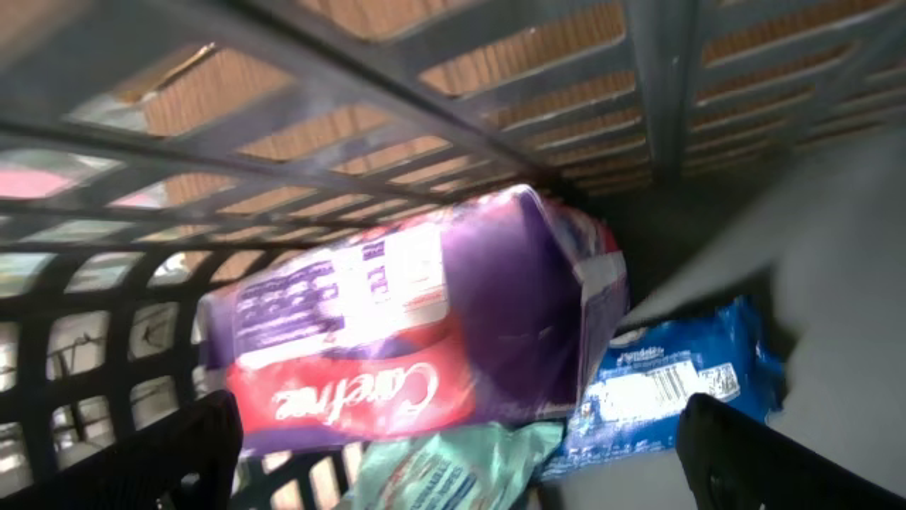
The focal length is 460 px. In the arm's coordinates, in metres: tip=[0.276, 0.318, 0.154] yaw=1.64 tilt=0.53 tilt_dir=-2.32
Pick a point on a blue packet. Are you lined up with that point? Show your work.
Blue packet: at (684, 359)
Spot straight below the gripper: (475, 394)
Gap right in the picture ≈ 0.053 m
Gap up in the picture ≈ -0.013 m (measured parallel to the ground, though from here the point appears above the landing spot)
Picture right, in the arm's axes = (cos(yaw), sin(yaw)) = (cos(1.64), sin(1.64)) = (-0.069, 0.998)
Picture up, in the arm's axes = (-sin(yaw), cos(yaw)) = (-0.998, -0.069)
Move = gap right × picture right + gap up × picture up = 0.053 × (-0.069, 0.998) + (-0.013) × (-0.998, -0.069) = (0.009, 0.054) m
New position = tip + move = (0.276, 0.318) + (0.009, 0.054) = (0.285, 0.372) m
Length of the move = √(0.009² + 0.054²) = 0.055 m
Lined up (within 0.02 m)? 0.055 ≥ 0.02, so no
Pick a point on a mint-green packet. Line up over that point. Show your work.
Mint-green packet: at (460, 468)
Spot straight below the gripper: (475, 394)
Gap right in the picture ≈ -0.029 m
Gap up in the picture ≈ -0.060 m
Picture right, in the arm's axes = (cos(yaw), sin(yaw)) = (cos(1.64), sin(1.64)) = (-0.069, 0.998)
Picture up, in the arm's axes = (-sin(yaw), cos(yaw)) = (-0.998, -0.069)
Move = gap right × picture right + gap up × picture up = -0.029 × (-0.069, 0.998) + (-0.060) × (-0.998, -0.069) = (0.062, -0.025) m
New position = tip + move = (0.276, 0.318) + (0.062, -0.025) = (0.338, 0.293) m
Length of the move = √(0.062² + (-0.025)²) = 0.067 m
Lined up before moving (within 0.02 m)? 0.067 ≥ 0.02, so no
